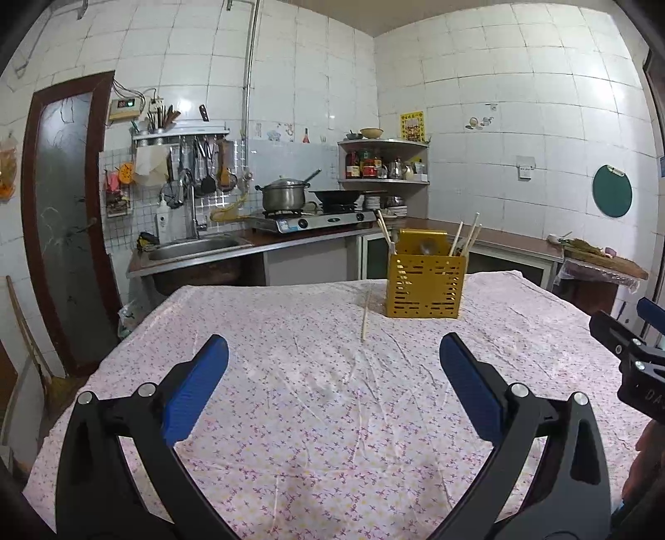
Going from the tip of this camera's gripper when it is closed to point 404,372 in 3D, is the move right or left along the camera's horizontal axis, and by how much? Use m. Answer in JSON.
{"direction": "right", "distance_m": 0.104}

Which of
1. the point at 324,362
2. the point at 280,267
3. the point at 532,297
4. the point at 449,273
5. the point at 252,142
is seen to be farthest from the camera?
the point at 252,142

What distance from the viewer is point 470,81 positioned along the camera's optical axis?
1.405m

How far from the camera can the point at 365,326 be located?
1.509ft

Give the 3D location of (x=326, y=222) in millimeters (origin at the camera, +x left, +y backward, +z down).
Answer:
(33, -1388, -229)

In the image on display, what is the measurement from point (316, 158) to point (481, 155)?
127.1 centimetres

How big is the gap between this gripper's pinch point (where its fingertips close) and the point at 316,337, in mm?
313

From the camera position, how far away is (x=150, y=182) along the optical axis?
1.052 metres

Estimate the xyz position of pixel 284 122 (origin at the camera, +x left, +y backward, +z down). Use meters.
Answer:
(0.342, -1.610, -1.016)

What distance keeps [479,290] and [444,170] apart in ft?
5.197

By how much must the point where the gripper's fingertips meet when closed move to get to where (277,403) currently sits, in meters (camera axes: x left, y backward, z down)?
(0.068, -0.150, 0.136)

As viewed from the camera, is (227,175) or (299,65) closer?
(227,175)

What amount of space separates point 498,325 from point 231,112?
173.7 centimetres

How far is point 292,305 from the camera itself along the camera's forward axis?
1.799 ft

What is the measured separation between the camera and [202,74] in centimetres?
113.8

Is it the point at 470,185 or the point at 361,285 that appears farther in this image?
the point at 470,185

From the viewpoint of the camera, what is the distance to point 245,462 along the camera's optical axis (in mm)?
188

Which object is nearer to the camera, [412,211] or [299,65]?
[299,65]

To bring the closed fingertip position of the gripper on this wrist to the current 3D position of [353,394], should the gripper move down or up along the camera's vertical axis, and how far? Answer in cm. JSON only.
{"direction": "down", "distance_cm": 13.0}

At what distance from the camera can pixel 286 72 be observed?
1496 mm

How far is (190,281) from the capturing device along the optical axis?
992 mm

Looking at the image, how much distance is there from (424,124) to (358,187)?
32.33 inches

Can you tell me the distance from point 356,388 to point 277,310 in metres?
0.270

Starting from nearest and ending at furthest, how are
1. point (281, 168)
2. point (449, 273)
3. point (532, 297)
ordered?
point (449, 273), point (532, 297), point (281, 168)

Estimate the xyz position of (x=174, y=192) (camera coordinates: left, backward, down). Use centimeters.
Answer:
(90.4, -123.3, -41.5)

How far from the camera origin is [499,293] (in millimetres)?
568

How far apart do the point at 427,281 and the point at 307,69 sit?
197.1 centimetres
